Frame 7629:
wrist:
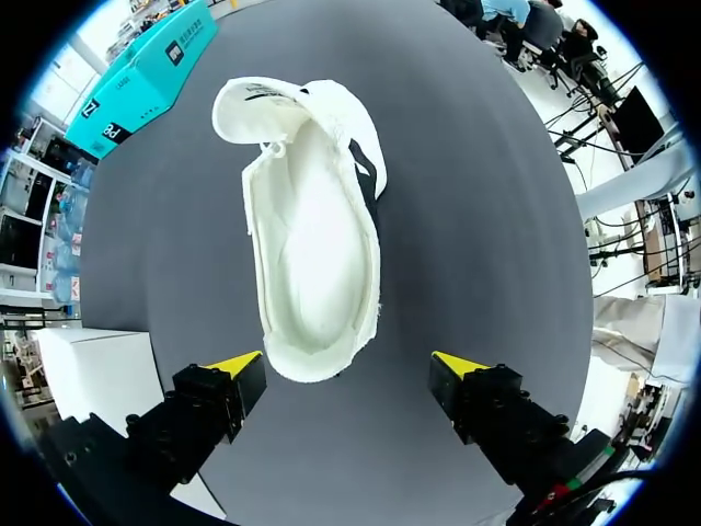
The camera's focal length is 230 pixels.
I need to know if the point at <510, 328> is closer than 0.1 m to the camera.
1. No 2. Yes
1. No
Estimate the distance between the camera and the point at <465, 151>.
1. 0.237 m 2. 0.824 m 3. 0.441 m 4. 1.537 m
1. 0.237 m
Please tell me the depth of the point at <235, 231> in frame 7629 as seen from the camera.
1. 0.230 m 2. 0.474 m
1. 0.230 m
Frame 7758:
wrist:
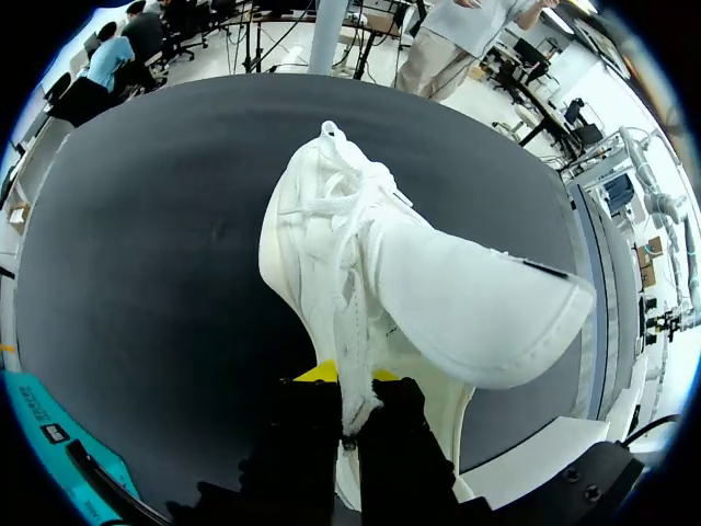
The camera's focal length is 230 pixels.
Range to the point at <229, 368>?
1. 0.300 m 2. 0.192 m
2. 0.192 m
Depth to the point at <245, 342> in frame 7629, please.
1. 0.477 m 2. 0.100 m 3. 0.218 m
3. 0.218 m
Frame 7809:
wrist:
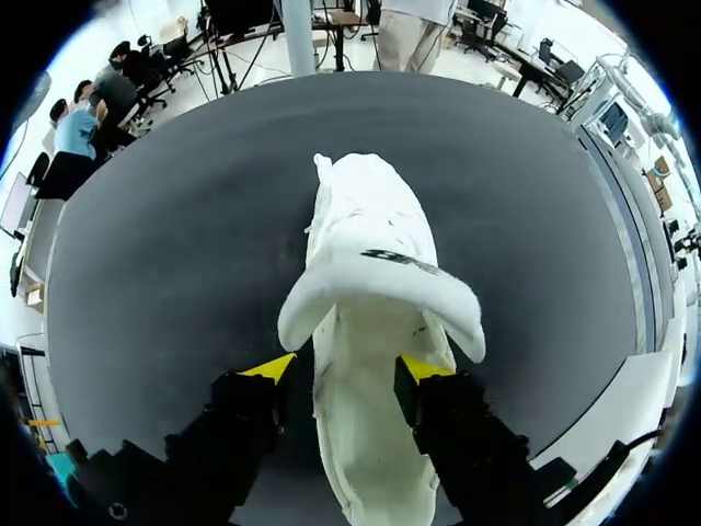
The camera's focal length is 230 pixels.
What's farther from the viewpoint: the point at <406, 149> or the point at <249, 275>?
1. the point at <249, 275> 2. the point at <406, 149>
2. the point at <406, 149>
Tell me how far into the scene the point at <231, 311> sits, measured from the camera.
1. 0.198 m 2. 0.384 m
1. 0.198 m
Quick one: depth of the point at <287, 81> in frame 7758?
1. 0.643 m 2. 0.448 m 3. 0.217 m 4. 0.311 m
4. 0.311 m
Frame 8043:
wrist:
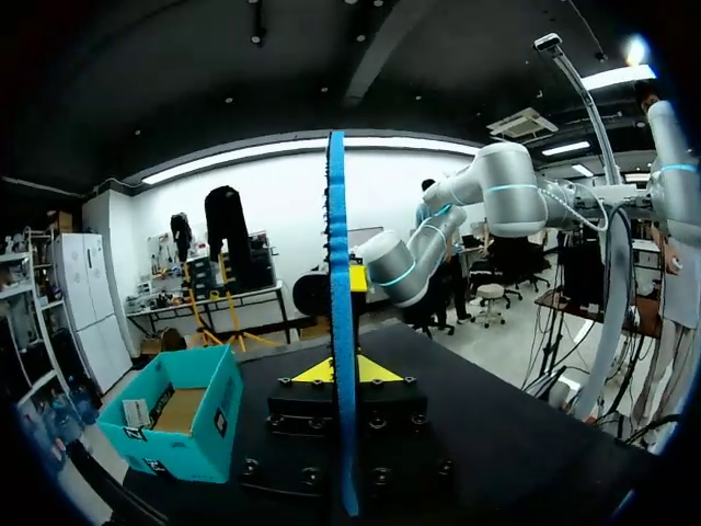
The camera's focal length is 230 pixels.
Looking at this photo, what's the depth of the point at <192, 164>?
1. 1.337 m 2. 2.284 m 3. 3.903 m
2. 2.284 m
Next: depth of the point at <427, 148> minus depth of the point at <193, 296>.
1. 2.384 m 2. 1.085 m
2. 1.085 m
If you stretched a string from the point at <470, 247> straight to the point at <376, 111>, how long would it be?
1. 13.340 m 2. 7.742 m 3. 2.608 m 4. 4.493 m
3. 2.608 m
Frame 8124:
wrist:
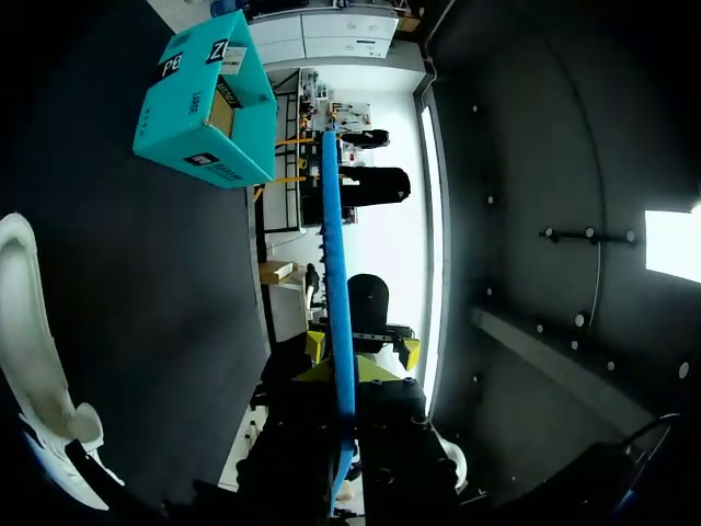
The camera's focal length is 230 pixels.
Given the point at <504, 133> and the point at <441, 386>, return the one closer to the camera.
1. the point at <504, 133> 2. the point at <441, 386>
1. the point at <504, 133>
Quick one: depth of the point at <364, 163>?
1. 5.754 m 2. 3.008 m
2. 3.008 m
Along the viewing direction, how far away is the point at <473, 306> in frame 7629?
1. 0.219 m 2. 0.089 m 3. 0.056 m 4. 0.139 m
1. 0.219 m
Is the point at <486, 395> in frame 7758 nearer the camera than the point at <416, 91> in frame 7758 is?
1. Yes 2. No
1. Yes
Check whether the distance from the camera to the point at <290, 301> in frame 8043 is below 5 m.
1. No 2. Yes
2. Yes
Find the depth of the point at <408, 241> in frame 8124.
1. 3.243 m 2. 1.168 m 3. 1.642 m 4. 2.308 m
1. 3.243 m
